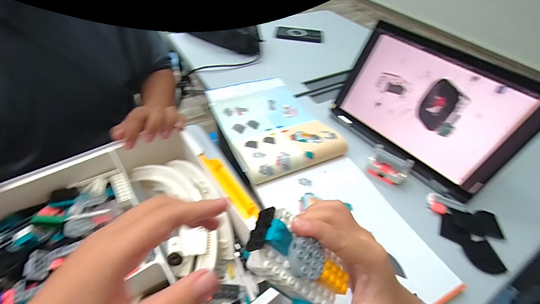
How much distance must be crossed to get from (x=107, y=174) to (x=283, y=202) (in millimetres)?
268

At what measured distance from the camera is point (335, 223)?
0.219 metres

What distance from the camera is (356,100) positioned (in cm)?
53.2

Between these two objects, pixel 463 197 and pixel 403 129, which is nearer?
pixel 463 197

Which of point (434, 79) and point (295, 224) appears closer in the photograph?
point (295, 224)

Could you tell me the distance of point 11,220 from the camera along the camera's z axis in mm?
329

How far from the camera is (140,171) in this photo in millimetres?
400

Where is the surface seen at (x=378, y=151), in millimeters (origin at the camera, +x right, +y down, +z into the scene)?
(197, -1, 465)

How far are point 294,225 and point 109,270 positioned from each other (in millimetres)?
117

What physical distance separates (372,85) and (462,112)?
0.158m

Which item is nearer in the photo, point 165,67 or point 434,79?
point 434,79

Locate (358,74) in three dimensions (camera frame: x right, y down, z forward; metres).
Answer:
(0.180, -0.157, 0.521)

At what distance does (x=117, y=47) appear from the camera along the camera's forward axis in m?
0.521

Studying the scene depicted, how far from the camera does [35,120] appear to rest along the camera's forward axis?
0.468 meters

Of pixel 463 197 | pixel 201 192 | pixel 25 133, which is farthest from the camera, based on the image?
pixel 25 133

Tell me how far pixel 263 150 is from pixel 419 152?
286 mm

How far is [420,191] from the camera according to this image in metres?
0.453

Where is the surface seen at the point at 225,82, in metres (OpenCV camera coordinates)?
(-0.116, -0.180, 0.659)

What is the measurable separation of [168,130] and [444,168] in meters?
0.462

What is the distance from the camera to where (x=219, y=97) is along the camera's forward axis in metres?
0.596

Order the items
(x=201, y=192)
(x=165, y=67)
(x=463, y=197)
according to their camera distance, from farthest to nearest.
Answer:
1. (x=165, y=67)
2. (x=463, y=197)
3. (x=201, y=192)

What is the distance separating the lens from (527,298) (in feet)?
1.969

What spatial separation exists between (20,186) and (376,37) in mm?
607
